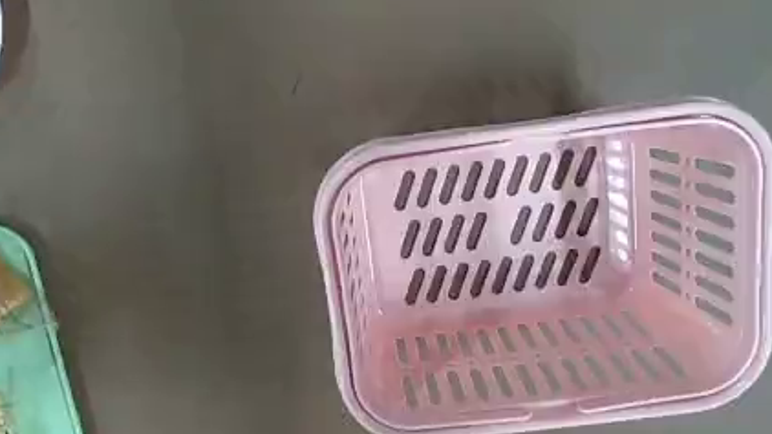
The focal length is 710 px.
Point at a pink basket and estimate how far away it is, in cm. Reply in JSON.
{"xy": [562, 271], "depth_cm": 58.7}
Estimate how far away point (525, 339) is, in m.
0.557
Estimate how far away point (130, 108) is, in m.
0.570
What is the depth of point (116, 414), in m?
0.644
